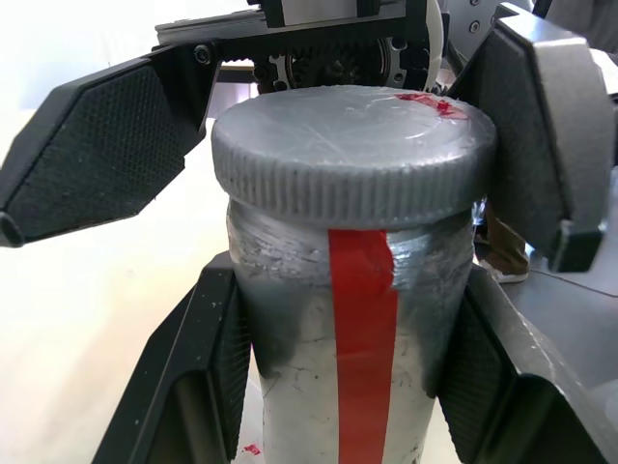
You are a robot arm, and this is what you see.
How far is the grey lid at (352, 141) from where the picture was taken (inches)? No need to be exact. 2 in
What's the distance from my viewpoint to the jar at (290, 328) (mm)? 65 mm
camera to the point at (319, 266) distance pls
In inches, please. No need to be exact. 2 in
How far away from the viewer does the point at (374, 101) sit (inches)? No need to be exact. 3 in
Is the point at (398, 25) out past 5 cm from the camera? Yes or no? yes
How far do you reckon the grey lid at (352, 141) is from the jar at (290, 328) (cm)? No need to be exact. 3 cm
